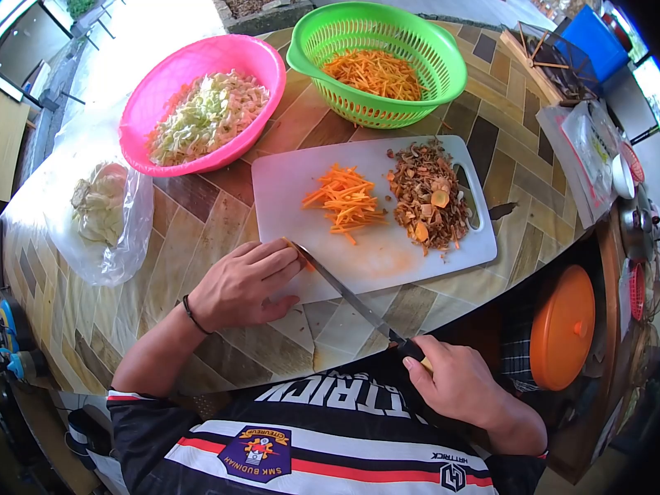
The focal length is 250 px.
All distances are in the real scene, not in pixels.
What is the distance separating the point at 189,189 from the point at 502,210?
490mm

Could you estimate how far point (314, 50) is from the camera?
0.949 feet

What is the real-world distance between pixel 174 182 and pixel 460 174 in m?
0.44

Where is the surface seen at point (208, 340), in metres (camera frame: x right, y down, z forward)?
(-0.160, 0.126, 0.296)

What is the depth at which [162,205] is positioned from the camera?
1.035 ft

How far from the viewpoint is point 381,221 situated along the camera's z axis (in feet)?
1.05

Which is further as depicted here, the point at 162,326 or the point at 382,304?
the point at 382,304

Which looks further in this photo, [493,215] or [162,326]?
[493,215]

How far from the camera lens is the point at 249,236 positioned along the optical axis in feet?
1.05

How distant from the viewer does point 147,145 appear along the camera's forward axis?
27.3 centimetres

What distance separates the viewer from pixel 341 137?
13.50 inches

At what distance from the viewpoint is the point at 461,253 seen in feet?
1.05

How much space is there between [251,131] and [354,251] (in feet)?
0.61

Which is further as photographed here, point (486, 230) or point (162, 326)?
point (486, 230)

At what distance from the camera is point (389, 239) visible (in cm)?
31.9

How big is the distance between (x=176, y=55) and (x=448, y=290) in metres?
0.55

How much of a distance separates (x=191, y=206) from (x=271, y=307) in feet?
0.60

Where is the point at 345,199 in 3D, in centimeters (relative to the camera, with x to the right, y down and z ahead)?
(1.9, -5.6, 29.4)

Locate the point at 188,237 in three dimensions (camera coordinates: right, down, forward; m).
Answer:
(-0.194, -0.012, 0.310)

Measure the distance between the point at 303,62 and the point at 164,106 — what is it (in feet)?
0.86

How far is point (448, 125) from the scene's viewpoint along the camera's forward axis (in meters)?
0.35
